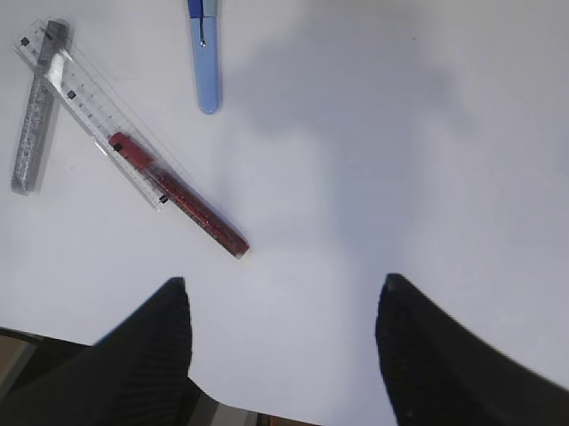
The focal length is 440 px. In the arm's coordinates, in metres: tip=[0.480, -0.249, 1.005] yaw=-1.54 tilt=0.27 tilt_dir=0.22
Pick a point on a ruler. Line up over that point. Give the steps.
Ruler: at (90, 98)
Spot straight below the gripper: (291, 184)
Offset right in the image ≈ -0.151 m
Offset up in the image ≈ 0.064 m
Image right, in the arm's axes = (cos(yaw), sin(yaw)) = (cos(-1.54), sin(-1.54)) = (0.031, -1.000)
Image up, in the arm's axes = (-sin(yaw), cos(yaw)) = (1.000, 0.031)
Move = offset right × image right + offset up × image up = -0.151 × (0.031, -1.000) + 0.064 × (1.000, 0.031) = (0.059, 0.153) m
Goal = tip + move = (0.480, -0.249) + (0.059, 0.153) = (0.539, -0.096) m
Distance to move = √(0.059² + 0.153²) = 0.164 m
Lined up already (within 0.02 m)? 0.164 ≥ 0.02, so no
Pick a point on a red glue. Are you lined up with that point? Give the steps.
Red glue: at (182, 200)
Spot straight below the gripper: (291, 184)
Offset right in the image ≈ -0.081 m
Offset up in the image ≈ -0.010 m
Image right, in the arm's axes = (cos(yaw), sin(yaw)) = (cos(-1.54), sin(-1.54)) = (0.031, -1.000)
Image up, in the arm's axes = (-sin(yaw), cos(yaw)) = (1.000, 0.031)
Move = offset right × image right + offset up × image up = -0.081 × (0.031, -1.000) + (-0.010) × (1.000, 0.031) = (-0.013, 0.081) m
Goal = tip + move = (0.480, -0.249) + (-0.013, 0.081) = (0.467, -0.168) m
Distance to move = √((-0.013)² + 0.081²) = 0.082 m
Lined up (within 0.02 m)? 0.082 ≥ 0.02, so no
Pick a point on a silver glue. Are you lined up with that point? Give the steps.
Silver glue: at (36, 116)
Spot straight below the gripper: (291, 184)
Offset right in the image ≈ -0.189 m
Offset up in the image ≈ 0.051 m
Image right, in the arm's axes = (cos(yaw), sin(yaw)) = (cos(-1.54), sin(-1.54)) = (0.031, -1.000)
Image up, in the arm's axes = (-sin(yaw), cos(yaw)) = (1.000, 0.031)
Move = offset right × image right + offset up × image up = -0.189 × (0.031, -1.000) + 0.051 × (1.000, 0.031) = (0.045, 0.191) m
Goal = tip + move = (0.480, -0.249) + (0.045, 0.191) = (0.525, -0.058) m
Distance to move = √(0.045² + 0.191²) = 0.196 m
Lined up (within 0.02 m)? 0.196 ≥ 0.02, so no
